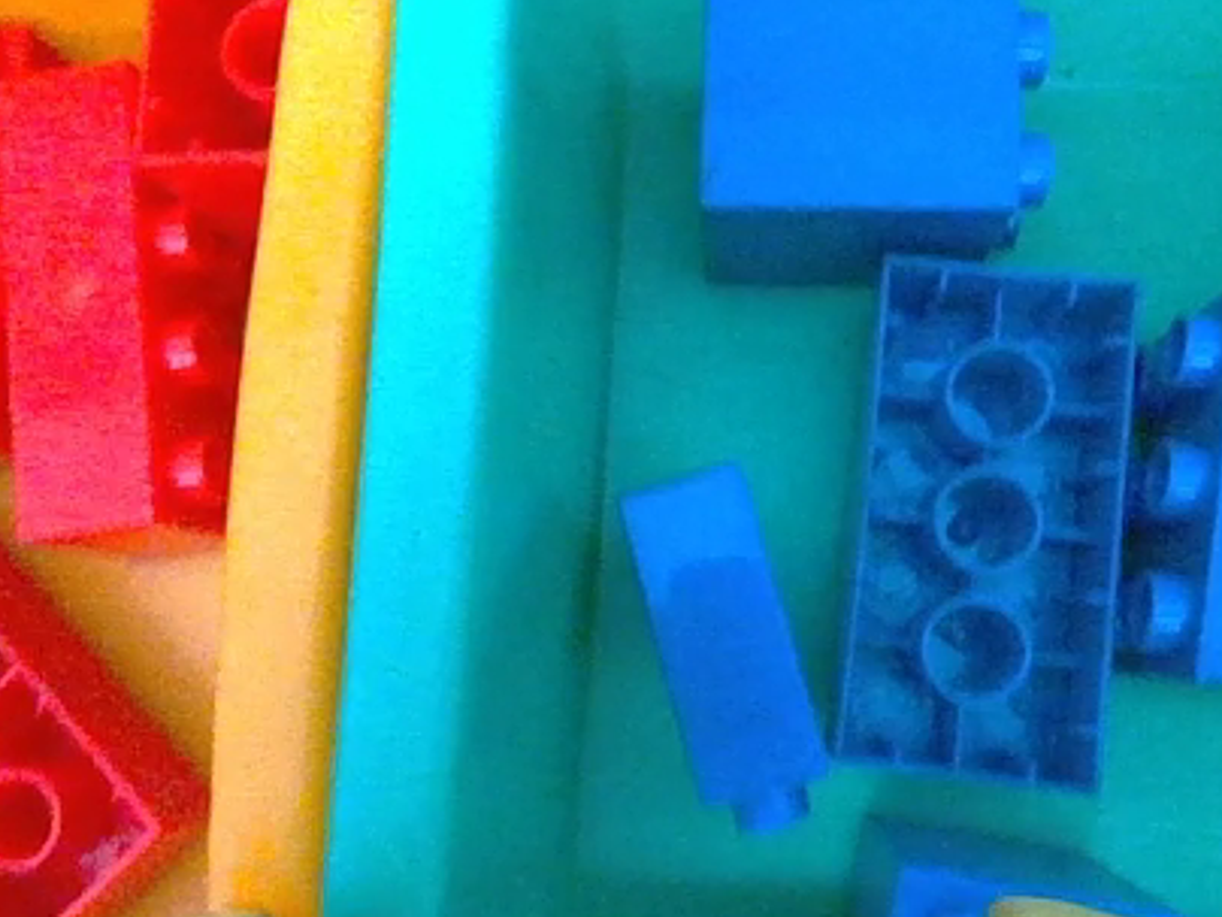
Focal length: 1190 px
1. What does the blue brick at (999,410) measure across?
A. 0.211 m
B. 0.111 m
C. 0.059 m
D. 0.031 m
D.
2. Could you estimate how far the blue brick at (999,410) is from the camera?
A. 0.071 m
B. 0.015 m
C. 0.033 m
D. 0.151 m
D.
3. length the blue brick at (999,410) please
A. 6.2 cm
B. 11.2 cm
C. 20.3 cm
A.
